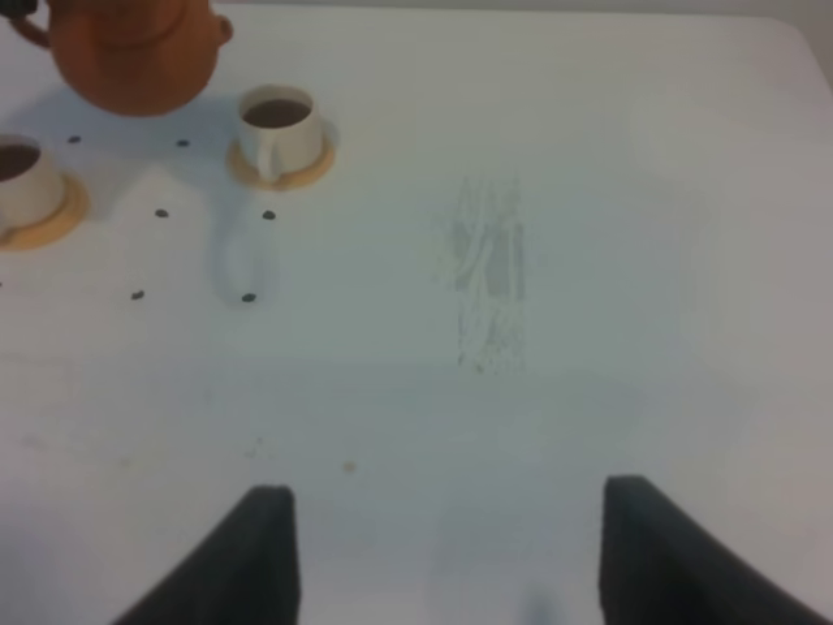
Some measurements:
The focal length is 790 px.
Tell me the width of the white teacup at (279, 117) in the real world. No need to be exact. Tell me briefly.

My estimate is 6 cm.

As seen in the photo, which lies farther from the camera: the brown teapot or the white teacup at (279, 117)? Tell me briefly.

The farther one is the white teacup.

